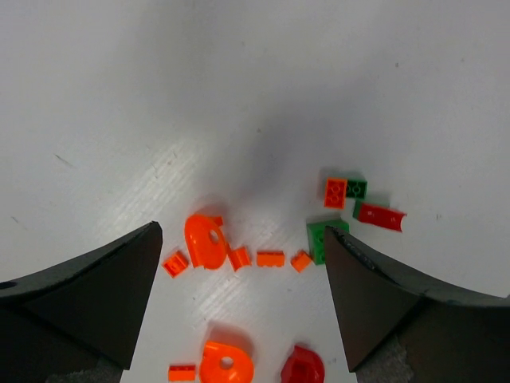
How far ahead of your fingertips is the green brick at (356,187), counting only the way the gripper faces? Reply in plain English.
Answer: About 87mm, forward only.
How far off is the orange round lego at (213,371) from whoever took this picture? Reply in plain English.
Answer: The depth is 268mm.
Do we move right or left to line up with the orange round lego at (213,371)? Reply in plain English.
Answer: My answer: left.
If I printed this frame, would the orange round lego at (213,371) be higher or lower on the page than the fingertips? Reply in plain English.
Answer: The orange round lego at (213,371) is lower in the frame.
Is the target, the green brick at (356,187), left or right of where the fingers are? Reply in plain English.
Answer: Right, no doubt.
